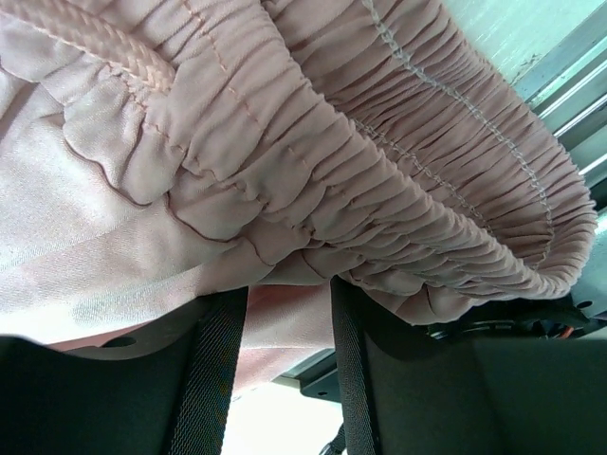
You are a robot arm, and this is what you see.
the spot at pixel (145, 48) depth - 6.7 cm
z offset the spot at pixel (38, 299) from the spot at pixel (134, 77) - 3.9 cm
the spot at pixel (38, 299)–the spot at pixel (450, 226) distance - 11.9 cm
